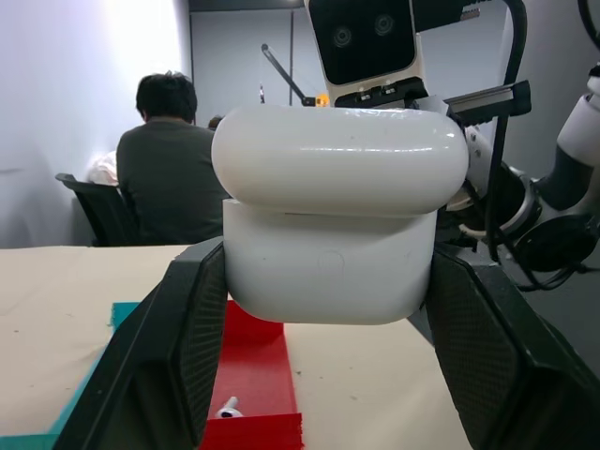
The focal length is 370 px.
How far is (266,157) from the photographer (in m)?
0.075

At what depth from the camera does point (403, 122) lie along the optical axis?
78 millimetres

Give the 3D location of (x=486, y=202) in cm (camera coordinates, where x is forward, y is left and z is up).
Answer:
(24.9, -12.6, 1.6)

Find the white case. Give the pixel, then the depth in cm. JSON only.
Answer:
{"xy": [329, 272], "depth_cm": 8.6}

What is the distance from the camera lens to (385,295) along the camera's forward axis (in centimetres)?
8.6

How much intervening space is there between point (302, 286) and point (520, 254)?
29.8 centimetres

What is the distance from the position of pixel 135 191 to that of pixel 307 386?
916mm

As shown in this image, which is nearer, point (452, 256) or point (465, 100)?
point (452, 256)

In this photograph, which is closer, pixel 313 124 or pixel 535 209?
pixel 313 124

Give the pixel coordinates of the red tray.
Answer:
(253, 375)

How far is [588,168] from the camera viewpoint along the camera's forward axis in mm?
306

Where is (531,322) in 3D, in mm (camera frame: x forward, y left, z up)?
(62, -39, -16)

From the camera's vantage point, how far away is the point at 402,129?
0.077 meters

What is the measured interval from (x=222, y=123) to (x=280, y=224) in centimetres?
2.6

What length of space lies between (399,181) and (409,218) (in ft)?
0.041

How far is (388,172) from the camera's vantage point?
75 millimetres

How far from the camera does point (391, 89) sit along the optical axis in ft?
0.551

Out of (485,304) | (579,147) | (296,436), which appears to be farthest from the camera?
(579,147)

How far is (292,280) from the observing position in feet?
0.285
